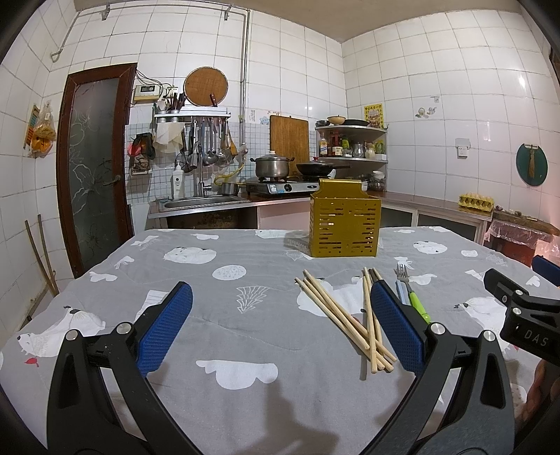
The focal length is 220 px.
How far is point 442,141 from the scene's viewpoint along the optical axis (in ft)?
4.654

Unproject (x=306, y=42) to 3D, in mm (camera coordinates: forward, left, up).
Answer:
(1792, -301, 2029)

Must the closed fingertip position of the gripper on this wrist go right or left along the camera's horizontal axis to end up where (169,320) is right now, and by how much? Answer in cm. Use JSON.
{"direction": "left", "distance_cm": 4.9}

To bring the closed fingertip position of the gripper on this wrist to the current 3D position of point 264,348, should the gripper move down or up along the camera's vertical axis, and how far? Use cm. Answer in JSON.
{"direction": "down", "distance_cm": 10.0}

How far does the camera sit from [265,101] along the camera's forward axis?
172.1cm

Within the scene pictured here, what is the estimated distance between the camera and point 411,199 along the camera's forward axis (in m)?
1.463

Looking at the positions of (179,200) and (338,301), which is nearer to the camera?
(338,301)

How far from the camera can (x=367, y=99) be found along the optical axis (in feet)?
6.548

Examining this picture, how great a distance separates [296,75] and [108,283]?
2.280m

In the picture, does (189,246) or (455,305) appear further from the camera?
(189,246)

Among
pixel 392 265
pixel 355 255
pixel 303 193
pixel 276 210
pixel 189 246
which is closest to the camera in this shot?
pixel 392 265

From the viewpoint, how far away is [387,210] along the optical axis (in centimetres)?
148.9

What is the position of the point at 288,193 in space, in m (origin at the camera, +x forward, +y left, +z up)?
(1.421, -0.059, 0.195)

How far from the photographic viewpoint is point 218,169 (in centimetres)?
159.7

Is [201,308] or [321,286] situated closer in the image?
[201,308]

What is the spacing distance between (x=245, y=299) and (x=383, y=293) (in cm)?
24.1

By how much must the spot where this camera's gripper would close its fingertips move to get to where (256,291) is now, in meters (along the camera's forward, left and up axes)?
(0.191, 0.036, -0.071)

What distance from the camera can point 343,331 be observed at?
8.97 inches

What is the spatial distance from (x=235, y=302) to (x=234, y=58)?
1974 millimetres

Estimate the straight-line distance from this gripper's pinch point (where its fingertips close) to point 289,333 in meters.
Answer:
0.138

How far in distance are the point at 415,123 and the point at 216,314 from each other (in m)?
2.196

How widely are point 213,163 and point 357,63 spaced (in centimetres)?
209.1

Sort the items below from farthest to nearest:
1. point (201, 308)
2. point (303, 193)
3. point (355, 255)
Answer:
1. point (303, 193)
2. point (355, 255)
3. point (201, 308)

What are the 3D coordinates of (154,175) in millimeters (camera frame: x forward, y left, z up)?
(1374, 925, 349)

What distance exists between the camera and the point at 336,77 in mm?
2106

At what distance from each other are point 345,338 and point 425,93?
2224mm

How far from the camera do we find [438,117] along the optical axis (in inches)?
54.77
